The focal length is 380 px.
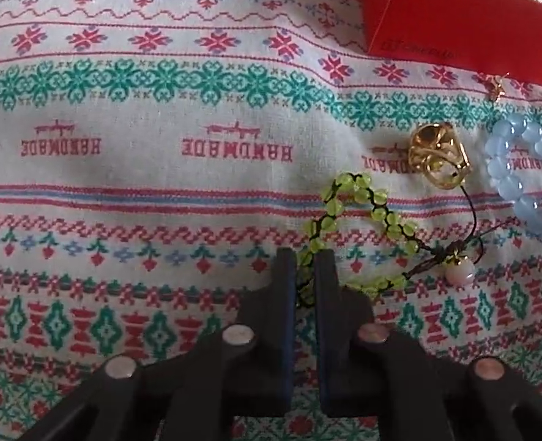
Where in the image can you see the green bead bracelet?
(350, 223)

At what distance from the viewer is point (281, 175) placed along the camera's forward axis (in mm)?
132

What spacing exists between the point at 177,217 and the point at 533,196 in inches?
6.17

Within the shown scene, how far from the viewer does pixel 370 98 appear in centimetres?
15.3

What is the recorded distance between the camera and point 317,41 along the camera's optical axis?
0.158 metres

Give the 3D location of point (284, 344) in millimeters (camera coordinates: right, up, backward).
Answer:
(3, -27, -80)

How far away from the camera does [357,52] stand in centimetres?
16.5

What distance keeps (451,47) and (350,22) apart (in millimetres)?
53

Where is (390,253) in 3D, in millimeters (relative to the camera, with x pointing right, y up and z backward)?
(43, -13, -133)

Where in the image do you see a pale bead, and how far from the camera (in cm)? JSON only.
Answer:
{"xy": [460, 272], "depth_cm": 13.5}

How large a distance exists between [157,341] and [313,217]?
0.225 feet

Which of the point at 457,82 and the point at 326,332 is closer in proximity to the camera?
the point at 326,332

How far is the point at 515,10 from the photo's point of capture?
121mm

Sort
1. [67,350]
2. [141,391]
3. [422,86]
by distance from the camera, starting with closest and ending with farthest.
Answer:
1. [141,391]
2. [67,350]
3. [422,86]

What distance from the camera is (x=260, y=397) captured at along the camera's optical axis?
2.78 inches

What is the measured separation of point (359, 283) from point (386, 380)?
2.47 inches

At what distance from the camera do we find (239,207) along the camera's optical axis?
0.129 metres

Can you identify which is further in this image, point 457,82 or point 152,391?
point 457,82

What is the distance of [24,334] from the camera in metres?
0.109
